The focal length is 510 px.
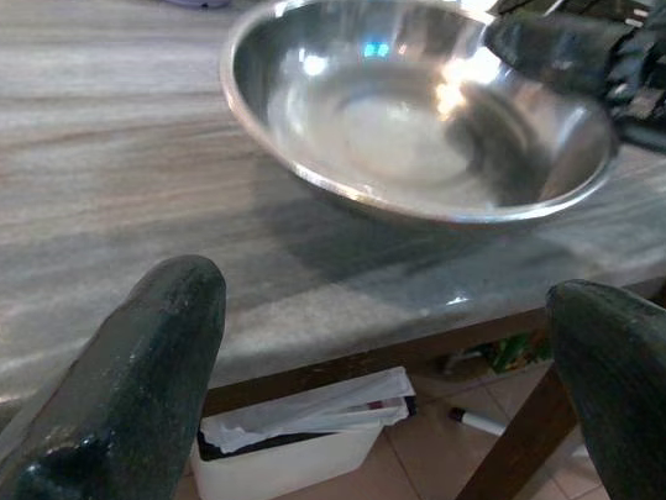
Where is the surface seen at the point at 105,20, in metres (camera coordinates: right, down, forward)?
(-0.160, -0.162, 0.360)

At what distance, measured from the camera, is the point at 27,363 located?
0.463 ft

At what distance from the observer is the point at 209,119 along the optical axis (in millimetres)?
263

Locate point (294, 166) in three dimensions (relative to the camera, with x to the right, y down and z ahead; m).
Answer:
(-0.012, -0.027, 0.164)

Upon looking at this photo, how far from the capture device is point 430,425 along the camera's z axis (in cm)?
97.3

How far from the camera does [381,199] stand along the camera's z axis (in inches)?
6.24

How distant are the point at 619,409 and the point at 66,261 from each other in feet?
0.549

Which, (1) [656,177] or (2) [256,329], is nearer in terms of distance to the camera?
(2) [256,329]

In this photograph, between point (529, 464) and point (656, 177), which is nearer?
point (656, 177)

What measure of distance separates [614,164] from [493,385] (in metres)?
0.977

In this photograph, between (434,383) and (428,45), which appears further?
(434,383)

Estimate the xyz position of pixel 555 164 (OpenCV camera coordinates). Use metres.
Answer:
(0.102, -0.039, 0.227)

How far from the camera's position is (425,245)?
0.212 meters

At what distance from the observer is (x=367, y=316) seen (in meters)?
0.177

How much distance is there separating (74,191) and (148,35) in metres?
0.198

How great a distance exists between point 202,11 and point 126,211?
10.88 inches

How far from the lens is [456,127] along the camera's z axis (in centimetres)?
25.9

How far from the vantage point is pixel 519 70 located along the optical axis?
0.242 m

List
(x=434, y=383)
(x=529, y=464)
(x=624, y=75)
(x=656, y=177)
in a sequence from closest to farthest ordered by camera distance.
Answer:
(x=624, y=75) → (x=656, y=177) → (x=529, y=464) → (x=434, y=383)

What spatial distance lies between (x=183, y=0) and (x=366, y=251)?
34.1 cm

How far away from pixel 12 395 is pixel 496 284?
16.7 cm

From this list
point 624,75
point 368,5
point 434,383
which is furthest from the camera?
point 434,383

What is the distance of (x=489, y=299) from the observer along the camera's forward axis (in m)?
0.198
